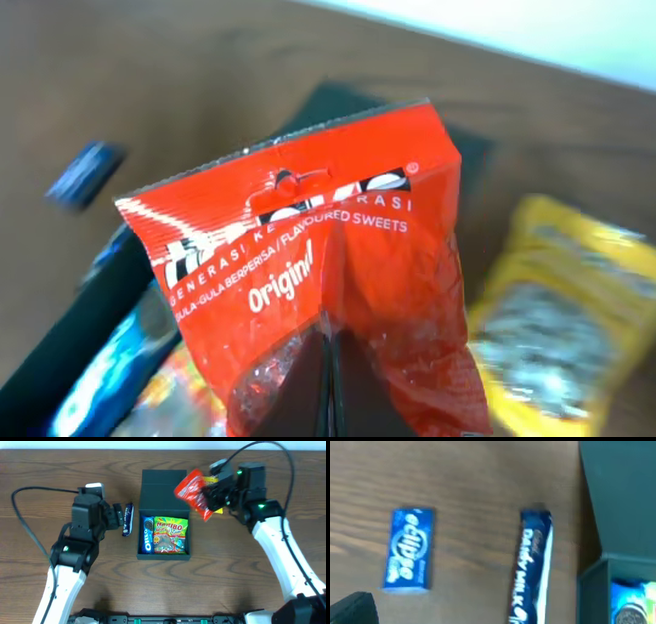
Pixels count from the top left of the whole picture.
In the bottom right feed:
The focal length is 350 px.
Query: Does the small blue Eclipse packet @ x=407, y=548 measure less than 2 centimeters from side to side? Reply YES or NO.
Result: NO
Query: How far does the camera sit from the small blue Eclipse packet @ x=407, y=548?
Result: about 31.8 centimeters
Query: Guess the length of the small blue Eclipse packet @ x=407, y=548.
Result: about 7.8 centimeters
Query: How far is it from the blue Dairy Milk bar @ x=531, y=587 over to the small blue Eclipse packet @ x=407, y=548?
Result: about 12.0 centimeters
